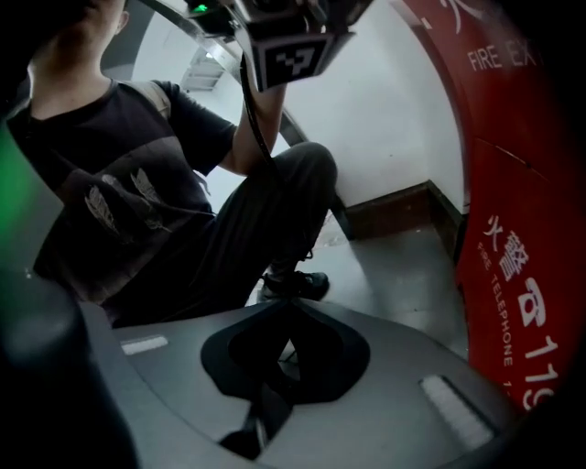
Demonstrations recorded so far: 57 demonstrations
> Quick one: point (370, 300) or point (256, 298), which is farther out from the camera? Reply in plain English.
Point (256, 298), by depth.
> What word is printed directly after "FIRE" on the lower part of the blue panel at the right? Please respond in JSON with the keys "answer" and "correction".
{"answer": "TELEPHONE", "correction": "The panel is red, not blue."}
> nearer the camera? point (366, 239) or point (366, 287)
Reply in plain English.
Point (366, 287) is the nearer one.
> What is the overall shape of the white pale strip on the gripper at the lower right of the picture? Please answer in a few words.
A narrow, elongated rectangle.
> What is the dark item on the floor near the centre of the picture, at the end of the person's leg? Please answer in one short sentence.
It is a black shoe worn by the crouching person.
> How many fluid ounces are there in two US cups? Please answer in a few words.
16 US fluid ounces.
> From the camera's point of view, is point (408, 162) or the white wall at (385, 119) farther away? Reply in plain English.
I think point (408, 162).
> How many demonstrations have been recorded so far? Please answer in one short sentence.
So far, 57 demonstrations have been recorded.
